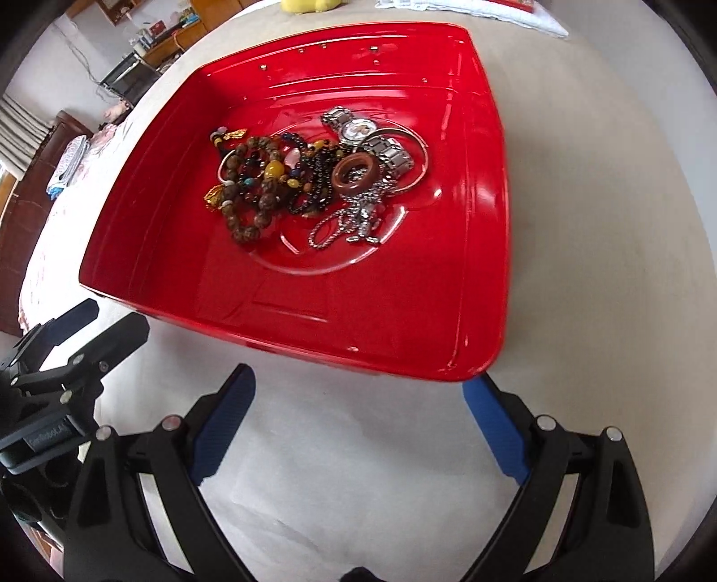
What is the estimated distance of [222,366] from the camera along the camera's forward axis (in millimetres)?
151

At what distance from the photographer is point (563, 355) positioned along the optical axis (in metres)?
0.12

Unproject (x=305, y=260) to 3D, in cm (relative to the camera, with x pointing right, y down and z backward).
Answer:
(-3.3, -1.9, -16.0)

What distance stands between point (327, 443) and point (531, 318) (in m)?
0.13

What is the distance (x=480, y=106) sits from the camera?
0.11 meters

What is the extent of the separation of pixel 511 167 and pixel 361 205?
0.11 meters

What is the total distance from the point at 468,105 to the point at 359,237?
0.409 ft

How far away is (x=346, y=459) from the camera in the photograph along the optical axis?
126 millimetres

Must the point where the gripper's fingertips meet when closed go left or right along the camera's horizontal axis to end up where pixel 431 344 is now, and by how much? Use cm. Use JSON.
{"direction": "right", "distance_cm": 3.5}

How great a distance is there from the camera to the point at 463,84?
0.511ft

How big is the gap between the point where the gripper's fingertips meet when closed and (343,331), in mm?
25

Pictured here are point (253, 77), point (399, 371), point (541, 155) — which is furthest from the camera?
point (253, 77)

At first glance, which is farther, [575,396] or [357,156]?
[357,156]

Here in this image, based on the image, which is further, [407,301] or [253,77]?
[253,77]

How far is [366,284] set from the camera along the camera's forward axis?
0.492ft

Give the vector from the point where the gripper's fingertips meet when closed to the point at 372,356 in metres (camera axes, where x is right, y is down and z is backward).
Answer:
(0.005, -0.005, -0.008)

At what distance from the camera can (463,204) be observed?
15.2cm

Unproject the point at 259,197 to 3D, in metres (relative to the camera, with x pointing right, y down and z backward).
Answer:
(-0.068, -0.064, -0.167)

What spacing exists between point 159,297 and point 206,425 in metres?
0.15

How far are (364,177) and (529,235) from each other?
0.11 m

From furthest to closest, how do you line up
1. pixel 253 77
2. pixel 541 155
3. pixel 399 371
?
pixel 253 77
pixel 541 155
pixel 399 371

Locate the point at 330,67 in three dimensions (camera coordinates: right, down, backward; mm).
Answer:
(-27, -203, -184)

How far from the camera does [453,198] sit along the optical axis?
6.10 inches

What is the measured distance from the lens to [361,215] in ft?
0.51

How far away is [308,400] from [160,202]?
204 millimetres

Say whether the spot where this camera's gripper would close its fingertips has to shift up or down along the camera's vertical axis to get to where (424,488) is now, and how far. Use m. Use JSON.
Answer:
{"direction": "down", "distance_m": 0.066}
